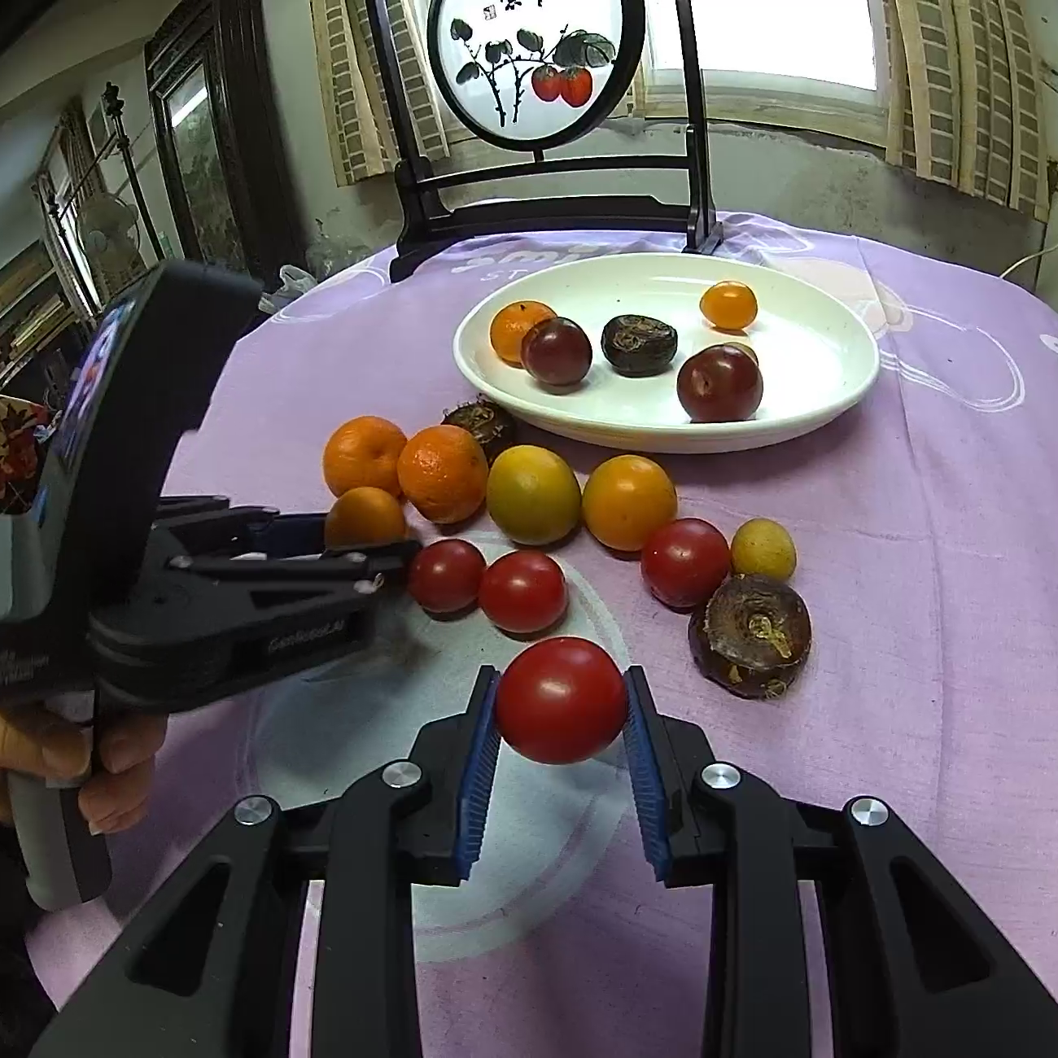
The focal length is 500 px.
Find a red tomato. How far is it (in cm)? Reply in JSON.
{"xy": [561, 696], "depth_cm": 10.3}
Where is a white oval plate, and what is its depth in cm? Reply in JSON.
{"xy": [819, 358], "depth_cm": 26.7}
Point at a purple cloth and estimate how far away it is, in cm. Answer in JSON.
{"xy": [955, 637], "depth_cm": 15.0}
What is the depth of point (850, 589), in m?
0.174
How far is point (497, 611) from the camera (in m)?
0.173
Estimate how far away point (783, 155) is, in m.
0.696
